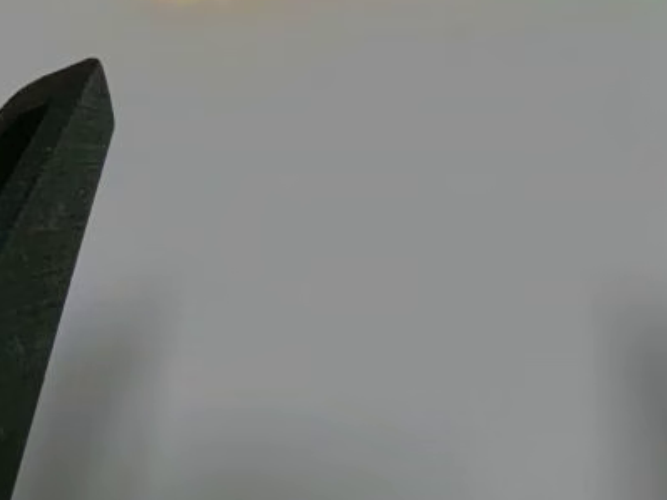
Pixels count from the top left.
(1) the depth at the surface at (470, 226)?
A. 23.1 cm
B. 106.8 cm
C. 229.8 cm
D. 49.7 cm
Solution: A
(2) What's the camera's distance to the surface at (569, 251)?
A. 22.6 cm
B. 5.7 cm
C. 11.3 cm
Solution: A
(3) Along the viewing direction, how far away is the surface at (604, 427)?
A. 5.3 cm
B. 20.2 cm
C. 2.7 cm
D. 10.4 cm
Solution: B
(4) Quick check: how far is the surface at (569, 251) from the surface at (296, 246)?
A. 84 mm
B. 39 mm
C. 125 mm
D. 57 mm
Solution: D
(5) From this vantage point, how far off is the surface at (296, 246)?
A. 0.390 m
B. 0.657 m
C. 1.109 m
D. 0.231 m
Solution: D
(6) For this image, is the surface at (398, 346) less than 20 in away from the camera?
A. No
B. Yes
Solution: B
